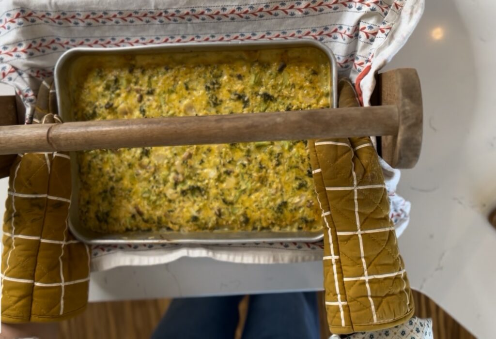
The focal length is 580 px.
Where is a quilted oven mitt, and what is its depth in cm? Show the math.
Position in the image: (358, 235)
Opposite edges: (340, 82), (372, 330)
Apparent size = √((372 - 340)² + (330 - 82)²) = 250 px
Actual size ≈ 27.9 cm
Depth = focal length · actual size / apparent size = 580 · 27.9 / 250 = 64.7 cm
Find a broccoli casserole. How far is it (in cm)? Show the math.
Position in the image: (200, 168)
Opposite edges: (77, 160), (329, 104)
Apparent size = √((329 - 77)² + (160 - 104)²) = 258 px
Actual size ≈ 32.2 cm
Depth = focal length · actual size / apparent size = 580 · 32.2 / 258 = 72.4 cm
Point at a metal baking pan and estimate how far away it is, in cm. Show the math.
Position in the image: (174, 235)
Opposite edges: (63, 118), (334, 106)
Apparent size = √((334 - 63)² + (118 - 106)²) = 271 px
Actual size ≈ 33.6 cm
Depth = focal length · actual size / apparent size = 580 · 33.6 / 271 = 71.9 cm
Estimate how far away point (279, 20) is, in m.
0.693
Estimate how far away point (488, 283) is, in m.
0.757
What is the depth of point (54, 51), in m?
0.720
